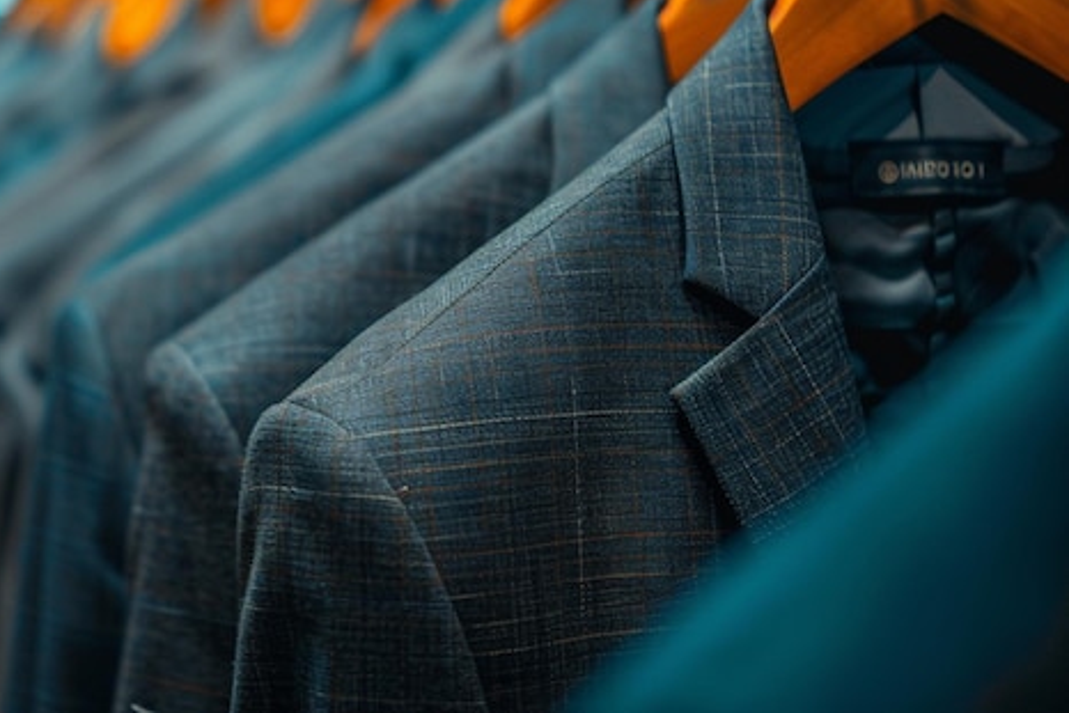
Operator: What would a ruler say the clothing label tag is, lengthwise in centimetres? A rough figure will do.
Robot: approximately 7 cm
